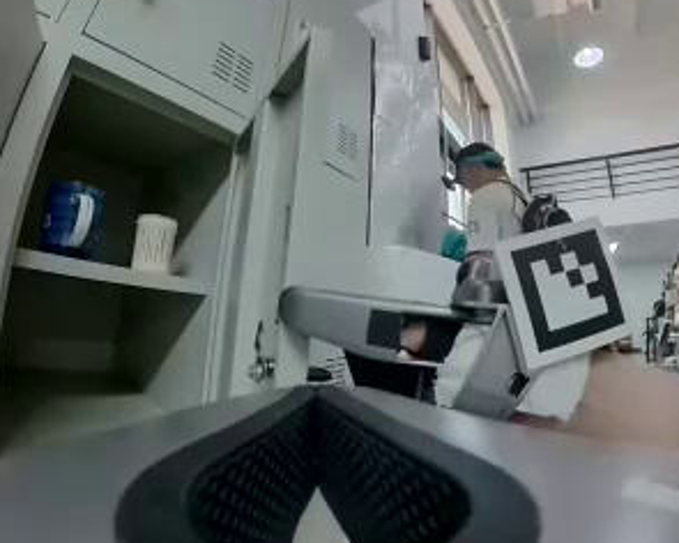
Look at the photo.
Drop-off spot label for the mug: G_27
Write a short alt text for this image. A gripper's view of an open metal locker holding a blue mug and a white cup, with a person in a cap standing nearby.
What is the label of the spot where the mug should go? G_27
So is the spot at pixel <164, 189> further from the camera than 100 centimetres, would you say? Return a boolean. False
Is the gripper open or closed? The gripper looks closed, with its two fingertips meeting.
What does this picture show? It shows dark gripper fingers in front of an open grey locker with a blue mug and a white cup on its shelf, while a person and a black-and-white square marker are visible to the right.
